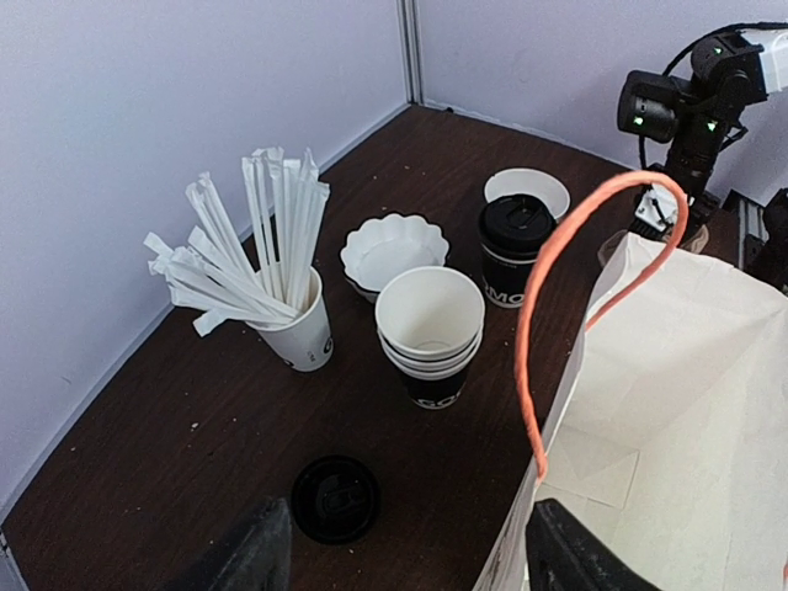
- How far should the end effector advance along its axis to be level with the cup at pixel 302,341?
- 29.8 cm
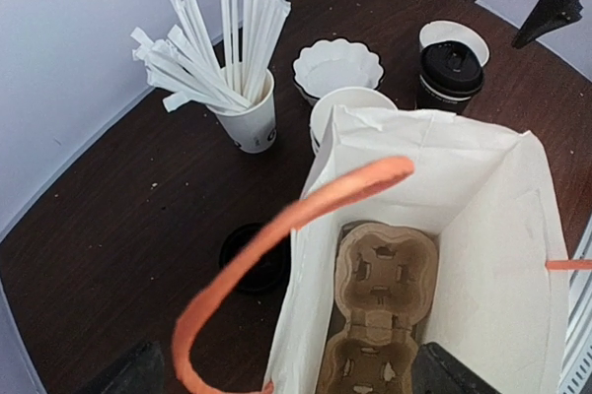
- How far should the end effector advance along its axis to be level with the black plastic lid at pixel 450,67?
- 32.1 cm
